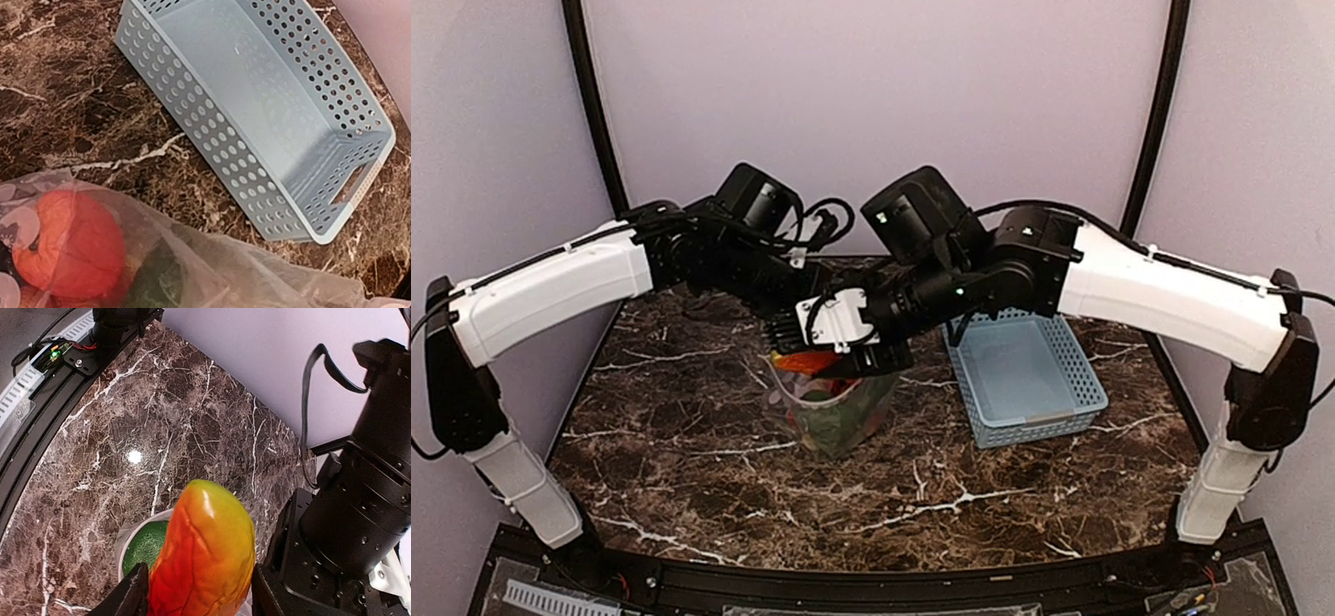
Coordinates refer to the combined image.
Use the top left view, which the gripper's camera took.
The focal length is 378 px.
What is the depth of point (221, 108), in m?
0.304
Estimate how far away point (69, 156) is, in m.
0.332
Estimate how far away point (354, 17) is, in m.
0.598
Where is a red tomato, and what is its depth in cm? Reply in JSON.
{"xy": [71, 241], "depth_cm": 20.1}
